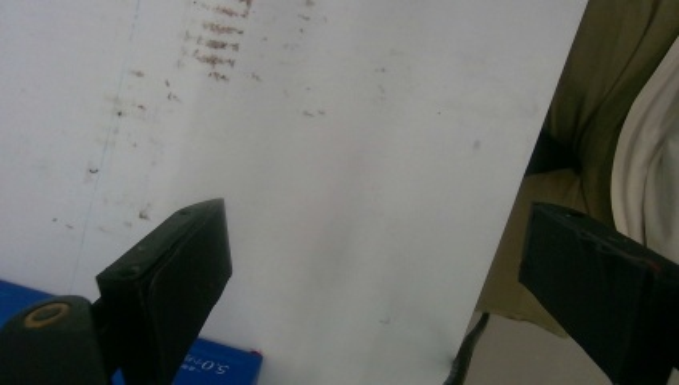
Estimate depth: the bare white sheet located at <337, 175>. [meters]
Roughly 0.257 m from the viewpoint.

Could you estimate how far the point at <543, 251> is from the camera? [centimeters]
The point at <543, 251> sits about 8.4 cm away.

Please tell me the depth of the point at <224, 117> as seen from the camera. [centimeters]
It's 25.3 cm away.

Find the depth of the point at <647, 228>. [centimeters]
The camera is 33.0 cm from the point at <647, 228>.

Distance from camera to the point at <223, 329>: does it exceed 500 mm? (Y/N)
N

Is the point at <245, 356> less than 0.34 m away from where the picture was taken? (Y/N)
Y

